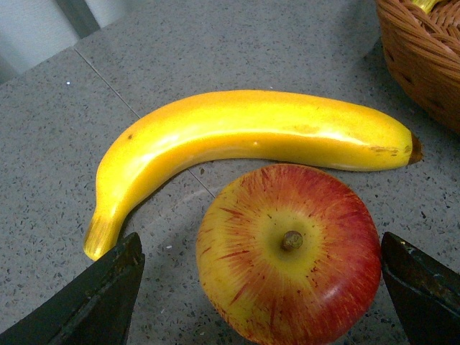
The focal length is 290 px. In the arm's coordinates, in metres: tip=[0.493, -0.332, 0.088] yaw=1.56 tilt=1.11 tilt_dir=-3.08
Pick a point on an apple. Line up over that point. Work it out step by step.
Apple: at (288, 244)
Going straight down, the gripper lands at: (254, 237)
Offset right in the image ≈ 0.010 m
Offset up in the image ≈ -0.006 m
Image right, in the arm's axes = (cos(yaw), sin(yaw)) = (cos(1.56), sin(1.56)) = (0.011, 1.000)
Image up, in the arm's axes = (-sin(yaw), cos(yaw)) = (-1.000, 0.011)
Move = offset right · image right + offset up · image up = 0.010 · (0.011, 1.000) + (-0.006) · (-1.000, 0.011) = (0.006, 0.010) m
Target = tip + move = (0.493, -0.332) + (0.006, 0.010) = (0.499, -0.322) m
Length of the move = √(0.006² + 0.010²) = 0.012 m
Already lined up (within 0.02 m)? 0.012 < 0.02, so yes
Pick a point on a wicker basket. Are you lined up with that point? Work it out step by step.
Wicker basket: at (420, 41)
Going straight down, the gripper lands at: (254, 237)
Offset right in the image ≈ 0.083 m
Offset up in the image ≈ 0.093 m
Image right, in the arm's axes = (cos(yaw), sin(yaw)) = (cos(1.56), sin(1.56)) = (0.011, 1.000)
Image up, in the arm's axes = (-sin(yaw), cos(yaw)) = (-1.000, 0.011)
Move = offset right · image right + offset up · image up = 0.083 · (0.011, 1.000) + 0.093 · (-1.000, 0.011) = (-0.092, 0.084) m
Target = tip + move = (0.493, -0.332) + (-0.092, 0.084) = (0.401, -0.248) m
Length of the move = √((-0.092)² + 0.084²) = 0.125 m
Lined up (within 0.02 m)? 0.125 ≥ 0.02, so no
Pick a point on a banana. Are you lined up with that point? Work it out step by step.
Banana: at (305, 129)
Going straight down, the gripper lands at: (254, 237)
Offset right in the image ≈ 0.028 m
Offset up in the image ≈ 0.068 m
Image right, in the arm's axes = (cos(yaw), sin(yaw)) = (cos(1.56), sin(1.56)) = (0.011, 1.000)
Image up, in the arm's axes = (-sin(yaw), cos(yaw)) = (-1.000, 0.011)
Move = offset right · image right + offset up · image up = 0.028 · (0.011, 1.000) + 0.068 · (-1.000, 0.011) = (-0.068, 0.029) m
Target = tip + move = (0.493, -0.332) + (-0.068, 0.029) = (0.425, -0.303) m
Length of the move = √((-0.068)² + 0.029²) = 0.074 m
Lined up (within 0.02 m)? 0.074 ≥ 0.02, so no
